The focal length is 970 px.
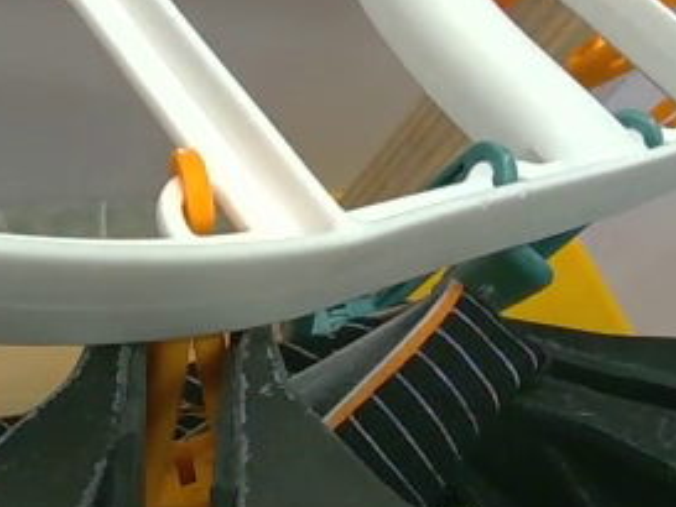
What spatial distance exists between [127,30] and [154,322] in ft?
0.17

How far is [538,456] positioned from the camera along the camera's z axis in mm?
180

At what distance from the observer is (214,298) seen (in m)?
0.12

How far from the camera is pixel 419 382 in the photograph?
0.18 m

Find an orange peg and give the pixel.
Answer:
(177,448)

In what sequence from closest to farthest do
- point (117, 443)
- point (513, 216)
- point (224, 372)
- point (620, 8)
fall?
point (117, 443) → point (224, 372) → point (513, 216) → point (620, 8)

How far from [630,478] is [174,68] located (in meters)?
0.10

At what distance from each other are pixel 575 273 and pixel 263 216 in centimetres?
87.3

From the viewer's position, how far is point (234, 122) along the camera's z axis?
0.14 m

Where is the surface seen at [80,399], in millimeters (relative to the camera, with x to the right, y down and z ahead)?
(-28, 16, 103)

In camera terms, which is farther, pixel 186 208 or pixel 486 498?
pixel 486 498

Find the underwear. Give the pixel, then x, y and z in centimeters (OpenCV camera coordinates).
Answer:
[456,379], at (2.1, 2.2, 17.8)

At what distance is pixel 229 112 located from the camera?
142mm

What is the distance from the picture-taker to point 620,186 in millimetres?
191

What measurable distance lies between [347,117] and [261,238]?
74.0cm

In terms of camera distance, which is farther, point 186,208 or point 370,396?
point 370,396

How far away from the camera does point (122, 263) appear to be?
113mm

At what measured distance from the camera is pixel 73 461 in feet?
0.28

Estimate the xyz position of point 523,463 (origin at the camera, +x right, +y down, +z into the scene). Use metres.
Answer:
(0.033, 0.038, 0.182)
